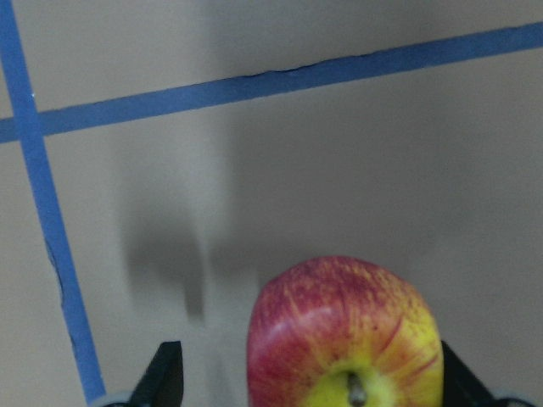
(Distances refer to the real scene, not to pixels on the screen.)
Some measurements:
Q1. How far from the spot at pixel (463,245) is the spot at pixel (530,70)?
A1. 7.9 centimeters

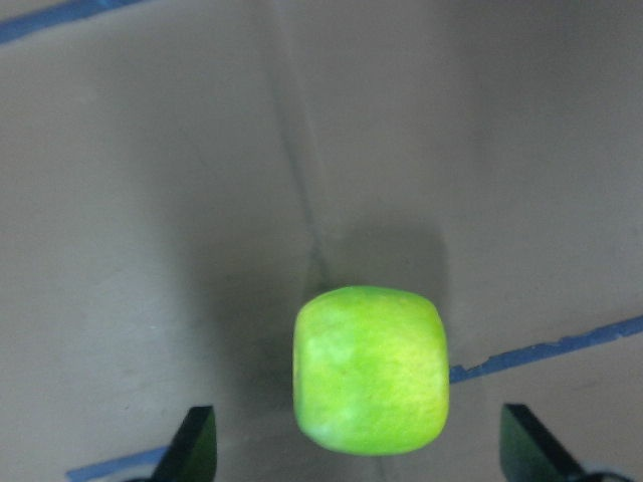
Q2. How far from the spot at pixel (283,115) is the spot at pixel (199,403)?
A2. 16.6 centimeters

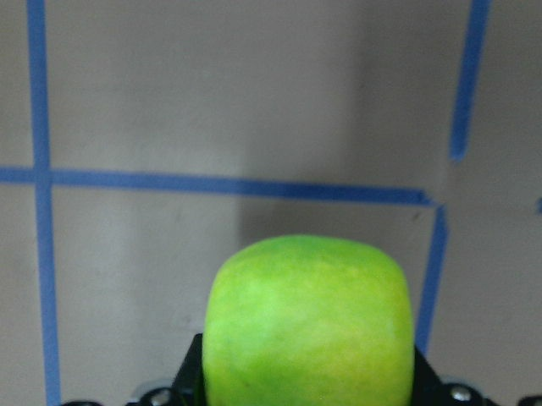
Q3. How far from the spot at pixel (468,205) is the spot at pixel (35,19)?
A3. 26.7 centimeters

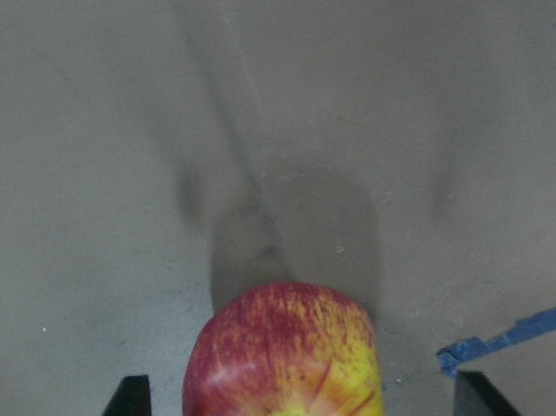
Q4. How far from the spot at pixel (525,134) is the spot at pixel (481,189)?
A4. 2.5 centimeters

